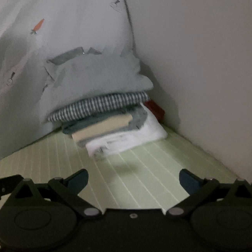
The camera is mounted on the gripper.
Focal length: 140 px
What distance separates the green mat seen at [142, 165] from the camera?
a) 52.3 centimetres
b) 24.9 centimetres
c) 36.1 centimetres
c
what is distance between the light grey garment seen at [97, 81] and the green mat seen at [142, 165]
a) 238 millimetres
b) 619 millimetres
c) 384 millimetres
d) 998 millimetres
a
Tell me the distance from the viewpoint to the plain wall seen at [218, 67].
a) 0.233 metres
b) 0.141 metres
a
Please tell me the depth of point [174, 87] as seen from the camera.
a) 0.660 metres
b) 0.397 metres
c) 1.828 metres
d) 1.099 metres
b
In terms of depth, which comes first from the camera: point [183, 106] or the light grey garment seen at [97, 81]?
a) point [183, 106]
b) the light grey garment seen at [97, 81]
b
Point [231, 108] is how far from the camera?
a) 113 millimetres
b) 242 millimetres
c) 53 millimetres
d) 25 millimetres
b
